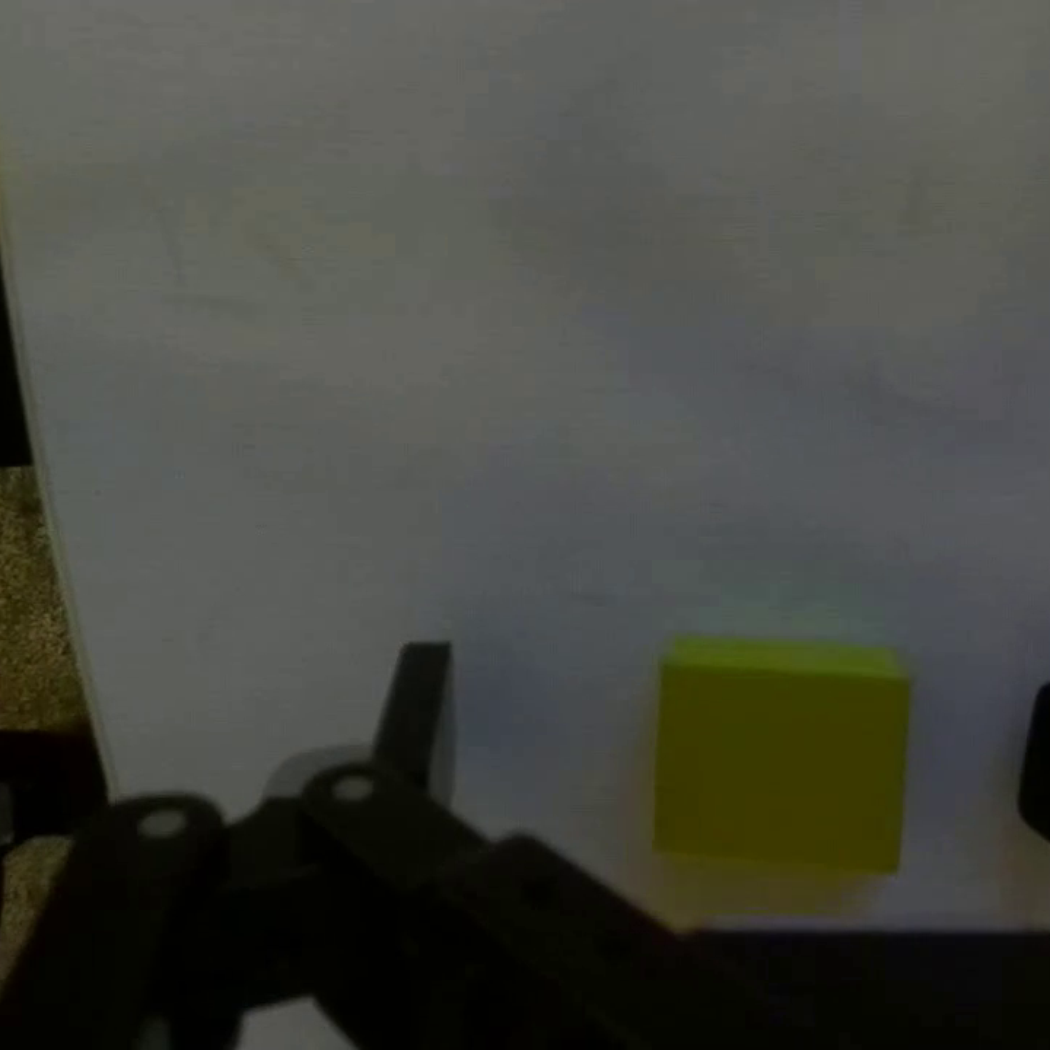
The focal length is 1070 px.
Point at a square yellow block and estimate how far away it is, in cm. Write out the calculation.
Position in the image: (785, 712)
Endpoints: (656, 746), (905, 760)
Size in the image = sqrt((905 - 656)^2 + (760 - 746)^2) = 249 px
Actual size: about 3.3 cm
Distance = focal length * actual size / size in the image = 1070 * 3.3 / 249 = 14.2 cm
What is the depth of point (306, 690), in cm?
16.9
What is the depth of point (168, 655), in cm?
17.3
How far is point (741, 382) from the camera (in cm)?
15.2
